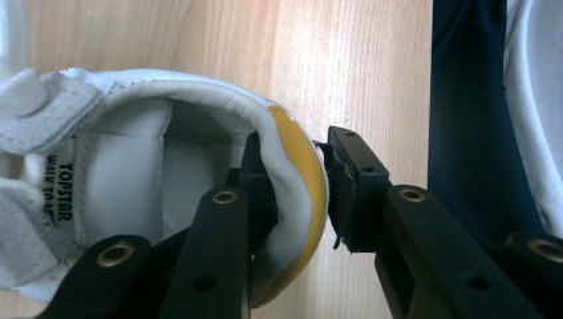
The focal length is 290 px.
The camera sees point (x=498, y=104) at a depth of 227 millimetres.
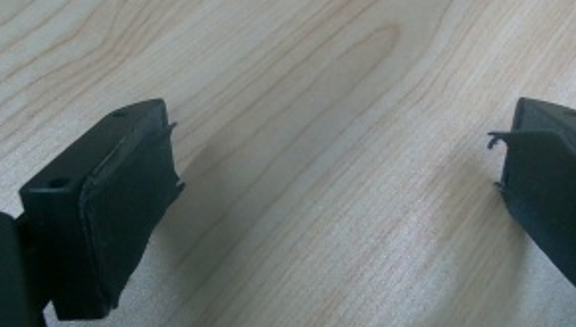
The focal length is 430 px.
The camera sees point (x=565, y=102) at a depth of 110 millimetres.
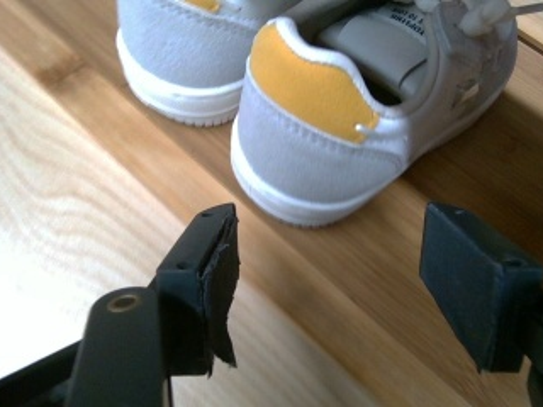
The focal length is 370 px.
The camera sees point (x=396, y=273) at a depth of 144 millimetres.
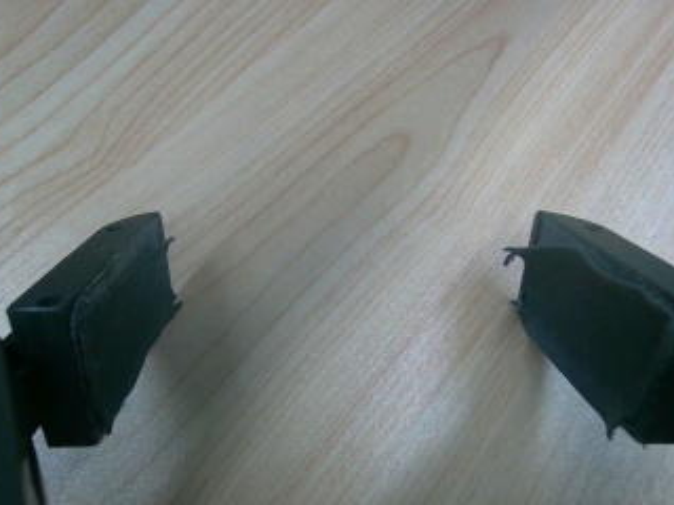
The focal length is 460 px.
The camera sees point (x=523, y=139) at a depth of 126 millimetres.
